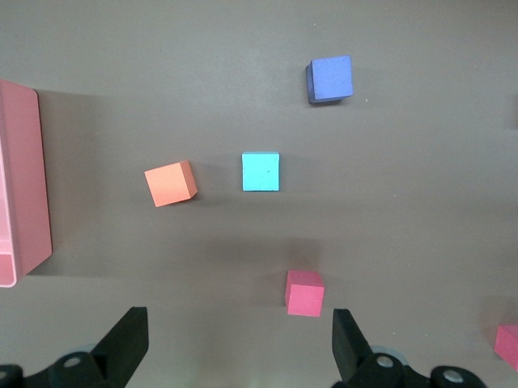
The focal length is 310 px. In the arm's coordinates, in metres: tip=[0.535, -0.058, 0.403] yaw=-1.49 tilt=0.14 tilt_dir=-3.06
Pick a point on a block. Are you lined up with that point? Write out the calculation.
Block: at (304, 284)
Spot straight below the gripper: (254, 186)
Offset right in the image ≈ 0.082 m
Offset up in the image ≈ -0.177 m
Image right, in the arm's axes = (cos(yaw), sin(yaw)) = (cos(-1.49), sin(-1.49)) = (0.081, -0.997)
Image up, in the arm's axes = (-sin(yaw), cos(yaw)) = (0.997, 0.081)
Move = offset right × image right + offset up × image up = 0.082 × (0.081, -0.997) + (-0.177) × (0.997, 0.081) = (-0.170, -0.096) m
Target = tip + move = (0.535, -0.058) + (-0.170, -0.096) = (0.365, -0.154) m
Length of the move = √((-0.170)² + (-0.096)²) = 0.195 m
Lined up (within 0.02 m)? 0.195 ≥ 0.02, so no
